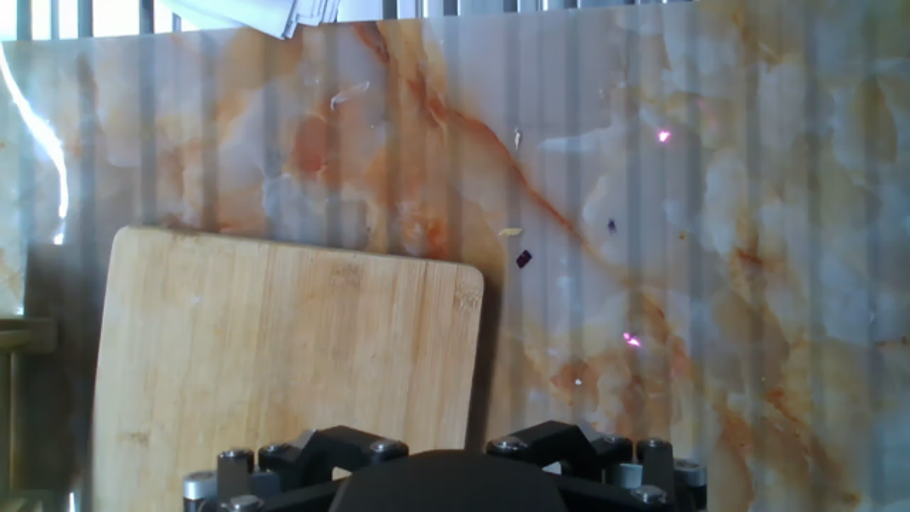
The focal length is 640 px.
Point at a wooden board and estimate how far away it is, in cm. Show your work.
Pixel: (273, 340)
Opposite edges: (99, 366), (466, 408)
Size in the image = √((466 − 99)² + (408 − 366)²) = 369 px
Physical size ≈ 23.1 cm
Depth = focal length × physical size ÷ size in the image = 640 × 23.1 ÷ 369 = 40.1 cm
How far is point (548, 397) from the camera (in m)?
0.427
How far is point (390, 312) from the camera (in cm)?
40.7
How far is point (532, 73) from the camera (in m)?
0.427
